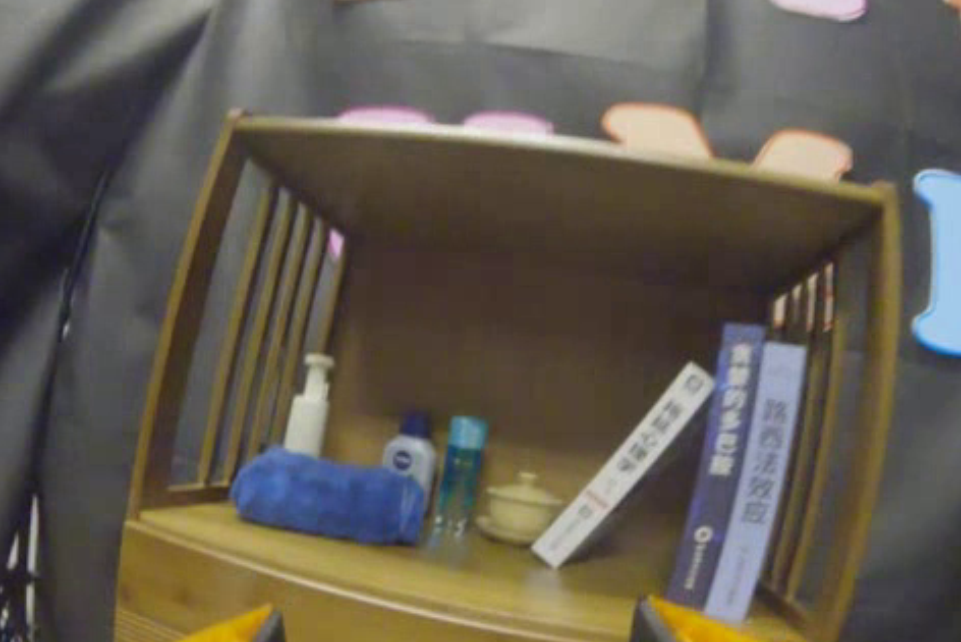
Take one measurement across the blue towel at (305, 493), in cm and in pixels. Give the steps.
True size ≈ 17.0 cm
Opposite edges: (234, 480), (422, 514)
Size in pixels = √((422 - 234)² + (514 - 480)²) = 191 px
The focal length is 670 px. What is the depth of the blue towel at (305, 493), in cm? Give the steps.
Depth = focal length · true size / size in pixels = 670 · 17.0 / 191 = 59.6 cm
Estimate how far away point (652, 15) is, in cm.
88.4
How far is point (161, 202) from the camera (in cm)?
86.3
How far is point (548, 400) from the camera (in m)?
0.790
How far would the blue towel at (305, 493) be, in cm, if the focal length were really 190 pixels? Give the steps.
Depth = focal length · true size / size in pixels = 190 · 17.0 / 191 = 16.9 cm
